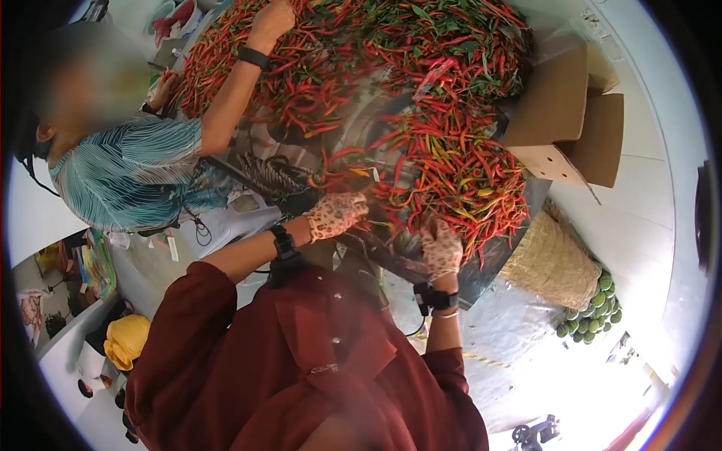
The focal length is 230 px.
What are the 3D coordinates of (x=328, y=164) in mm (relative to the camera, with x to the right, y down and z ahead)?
(-74, -121, 495)

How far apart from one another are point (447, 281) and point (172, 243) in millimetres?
1783

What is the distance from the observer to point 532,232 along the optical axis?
1101 mm

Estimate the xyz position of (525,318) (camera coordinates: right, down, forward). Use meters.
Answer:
(1.357, 0.825, 1.444)

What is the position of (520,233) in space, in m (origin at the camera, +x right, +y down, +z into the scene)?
(0.422, 0.037, 0.512)

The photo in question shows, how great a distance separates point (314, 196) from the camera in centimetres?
52.2

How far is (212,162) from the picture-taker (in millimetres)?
526

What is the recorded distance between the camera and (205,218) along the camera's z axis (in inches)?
31.25

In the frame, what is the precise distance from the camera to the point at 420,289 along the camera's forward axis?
17.51 inches

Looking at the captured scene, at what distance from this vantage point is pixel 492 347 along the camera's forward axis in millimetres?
1526

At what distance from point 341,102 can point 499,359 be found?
91.11 inches

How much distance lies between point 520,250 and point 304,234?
1.267 meters

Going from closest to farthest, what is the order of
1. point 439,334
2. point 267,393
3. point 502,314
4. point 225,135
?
1. point 267,393
2. point 225,135
3. point 439,334
4. point 502,314

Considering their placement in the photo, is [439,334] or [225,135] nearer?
[225,135]

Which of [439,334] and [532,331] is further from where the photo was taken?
[532,331]

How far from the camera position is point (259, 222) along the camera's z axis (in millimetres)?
935

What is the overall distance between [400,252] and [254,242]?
0.336 m

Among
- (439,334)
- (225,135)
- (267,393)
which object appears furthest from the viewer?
(439,334)

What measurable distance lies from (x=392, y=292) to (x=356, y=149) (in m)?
1.057

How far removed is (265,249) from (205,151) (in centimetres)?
21.4

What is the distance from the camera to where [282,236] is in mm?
393

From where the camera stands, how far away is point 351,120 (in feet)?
1.554
